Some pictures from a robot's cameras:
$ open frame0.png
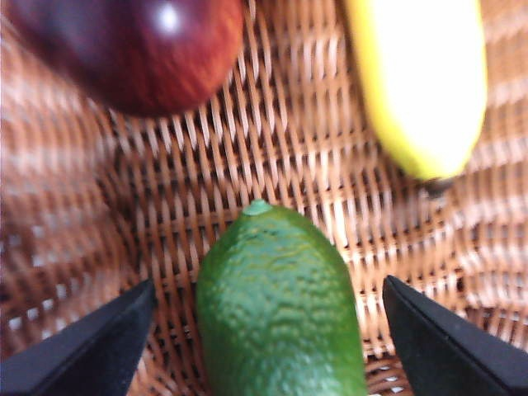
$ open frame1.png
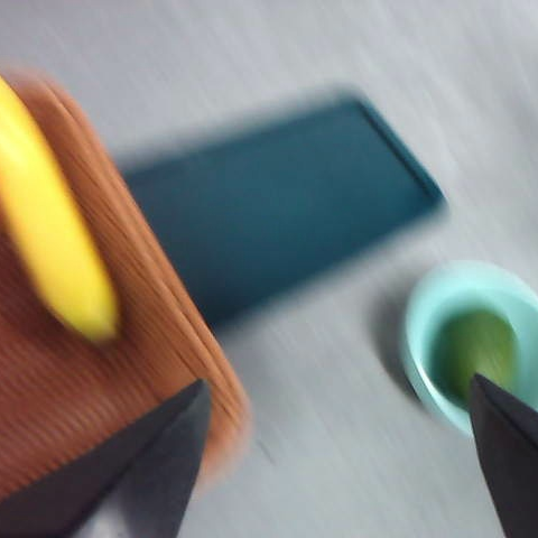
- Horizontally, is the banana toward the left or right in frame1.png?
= left
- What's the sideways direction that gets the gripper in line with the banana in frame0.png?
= right
